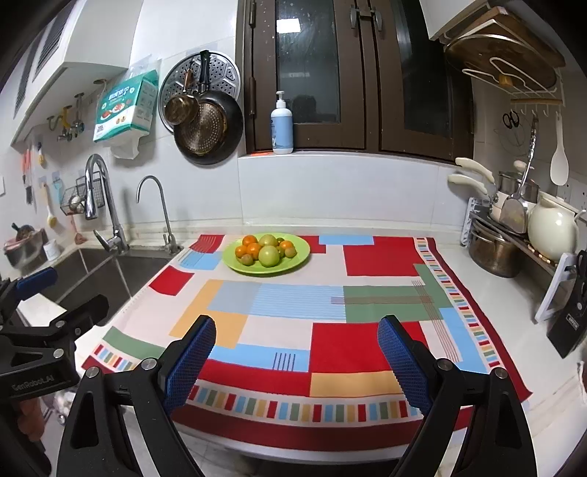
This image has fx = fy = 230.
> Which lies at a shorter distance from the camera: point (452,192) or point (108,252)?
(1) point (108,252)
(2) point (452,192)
2
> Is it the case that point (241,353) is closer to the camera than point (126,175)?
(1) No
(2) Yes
2
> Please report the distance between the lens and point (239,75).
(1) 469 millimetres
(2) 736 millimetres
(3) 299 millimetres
1
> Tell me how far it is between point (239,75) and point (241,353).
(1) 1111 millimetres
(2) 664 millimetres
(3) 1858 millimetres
2
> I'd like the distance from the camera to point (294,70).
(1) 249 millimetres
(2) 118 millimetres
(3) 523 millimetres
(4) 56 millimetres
3
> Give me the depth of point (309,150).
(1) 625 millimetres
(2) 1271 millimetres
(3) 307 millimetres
1
